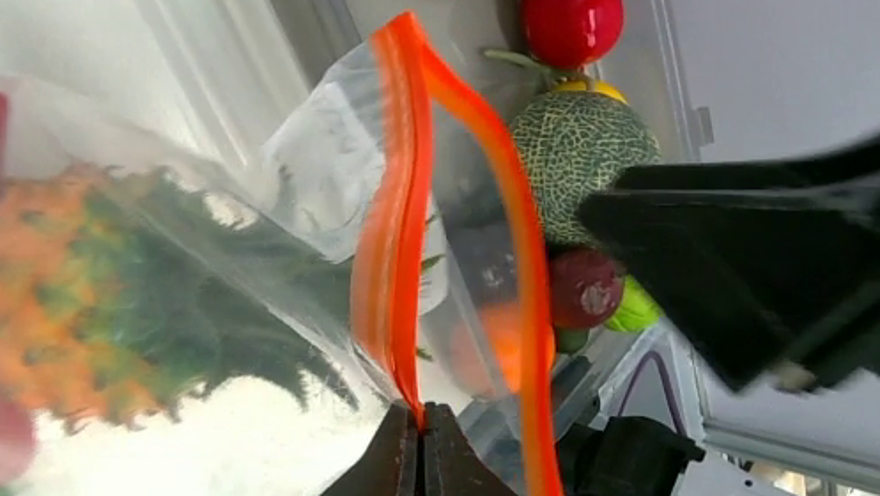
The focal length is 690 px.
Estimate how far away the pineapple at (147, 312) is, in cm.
34.2
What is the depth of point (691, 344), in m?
0.228
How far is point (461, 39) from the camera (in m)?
0.503
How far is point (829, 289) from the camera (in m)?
0.204
